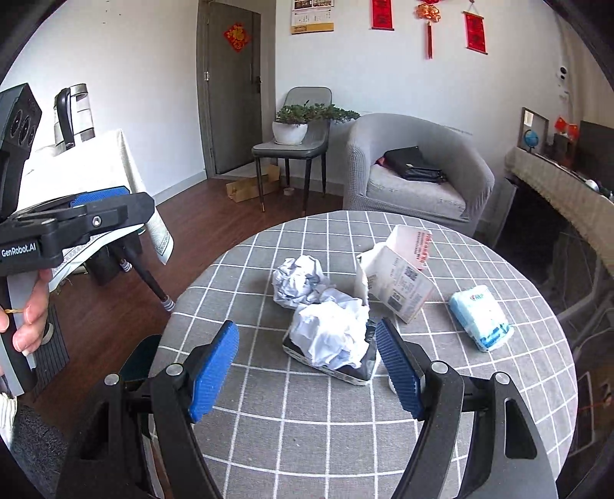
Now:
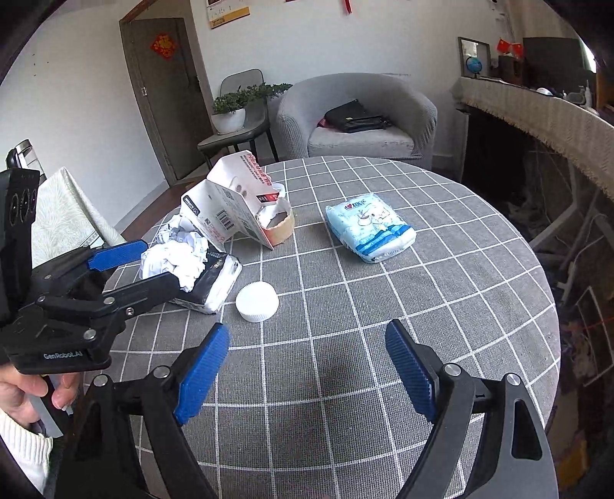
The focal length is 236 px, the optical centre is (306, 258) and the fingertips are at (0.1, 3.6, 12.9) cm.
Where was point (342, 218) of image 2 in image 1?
[470, 309]
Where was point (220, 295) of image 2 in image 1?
[374, 369]
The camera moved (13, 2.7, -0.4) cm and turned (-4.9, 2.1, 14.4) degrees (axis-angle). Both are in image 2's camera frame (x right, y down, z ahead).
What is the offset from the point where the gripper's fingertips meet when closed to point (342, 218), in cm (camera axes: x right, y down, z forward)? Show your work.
Same point in image 1: (470, 309)
Lens distortion: too large to triangulate
Depth ≈ 20.0 cm
Right of the camera = (x - centre x) × depth / focal length = (342 - 306) × 20.0 / 236 = 3.1 cm
Down from the camera = (y - centre y) × depth / focal length = (218 - 258) × 20.0 / 236 = -3.4 cm
From the fingertips = (right, down, depth) - fingertips = (3.1, -3.4, 20.0) - (0.1, 3.6, 12.9) = (3.0, -7.0, 7.1) cm
Between the fingers? no
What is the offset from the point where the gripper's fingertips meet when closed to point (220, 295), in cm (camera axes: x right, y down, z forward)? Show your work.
Same point in image 1: (374, 369)
Lens distortion: too large to triangulate
Depth ≈ 17.2 cm
Right of the camera ≈ -6.6 cm
Down from the camera ≈ 2.8 cm
From the fingertips = (right, down, depth) - fingertips = (-6.6, 2.8, 17.2) - (0.1, 3.6, 12.9) = (-6.7, -0.8, 4.3) cm
Between the fingers? no
